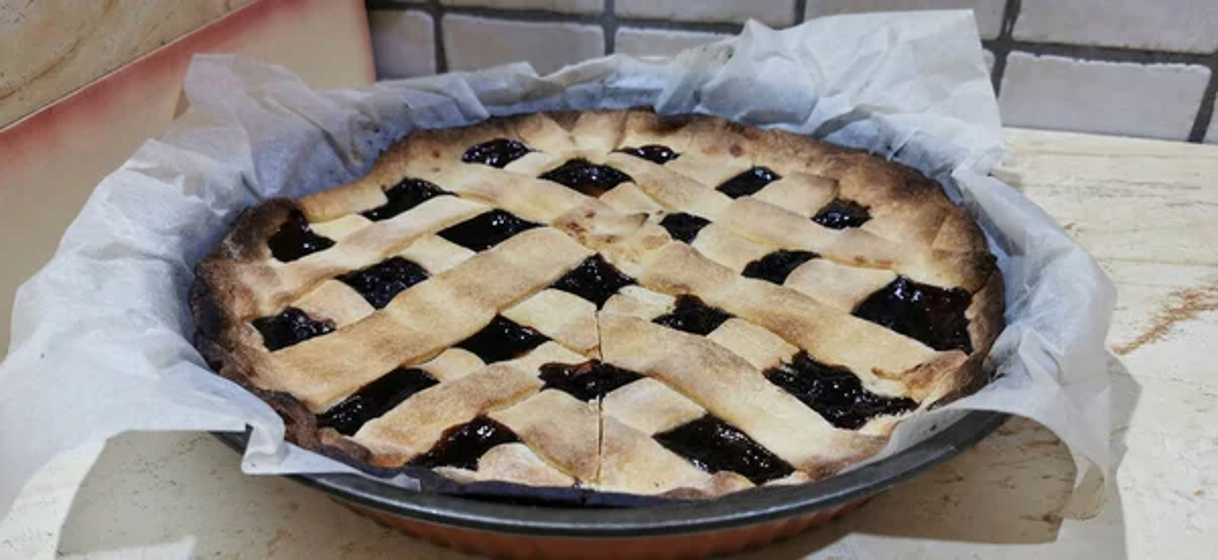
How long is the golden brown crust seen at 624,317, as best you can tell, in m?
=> 0.27 m
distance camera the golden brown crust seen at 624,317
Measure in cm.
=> 47 cm
